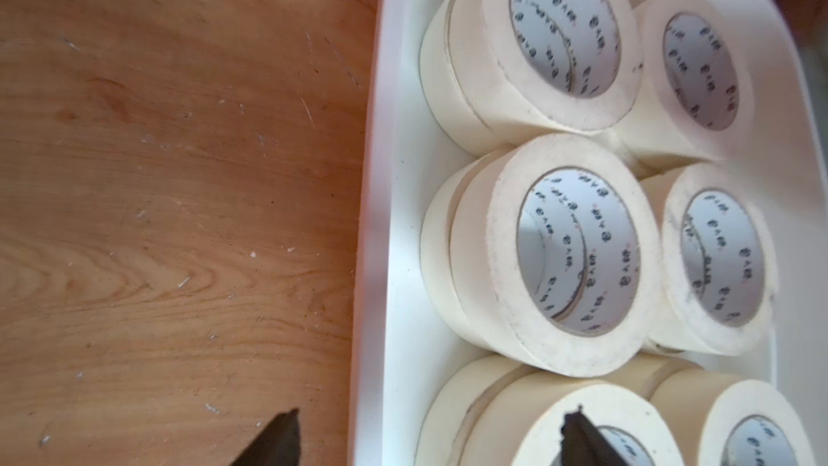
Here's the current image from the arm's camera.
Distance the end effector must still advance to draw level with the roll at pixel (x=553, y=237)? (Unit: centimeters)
14.7 cm
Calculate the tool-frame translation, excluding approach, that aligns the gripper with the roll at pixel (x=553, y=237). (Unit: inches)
3.2 in right and 1.3 in down
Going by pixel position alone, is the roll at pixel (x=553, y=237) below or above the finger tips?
above
